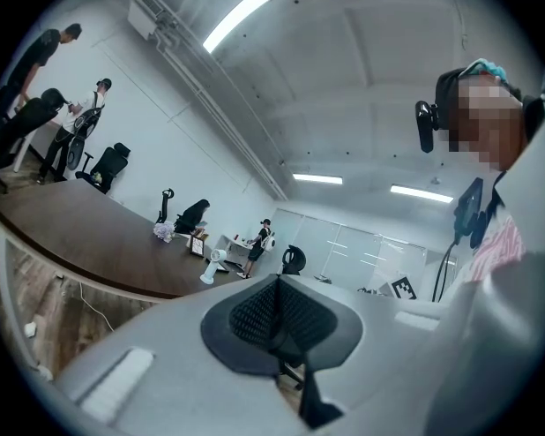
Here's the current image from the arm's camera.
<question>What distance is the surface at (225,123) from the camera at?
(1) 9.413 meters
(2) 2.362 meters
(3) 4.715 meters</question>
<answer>2</answer>
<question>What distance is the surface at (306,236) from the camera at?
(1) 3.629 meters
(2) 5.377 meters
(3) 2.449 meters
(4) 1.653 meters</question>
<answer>1</answer>
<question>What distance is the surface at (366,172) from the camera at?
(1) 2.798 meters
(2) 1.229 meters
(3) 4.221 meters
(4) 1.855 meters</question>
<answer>1</answer>
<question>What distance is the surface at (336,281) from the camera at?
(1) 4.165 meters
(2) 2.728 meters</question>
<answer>2</answer>
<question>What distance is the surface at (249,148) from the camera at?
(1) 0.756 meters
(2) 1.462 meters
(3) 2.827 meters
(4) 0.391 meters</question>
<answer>3</answer>
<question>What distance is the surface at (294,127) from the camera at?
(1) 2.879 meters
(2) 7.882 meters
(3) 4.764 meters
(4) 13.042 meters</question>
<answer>1</answer>
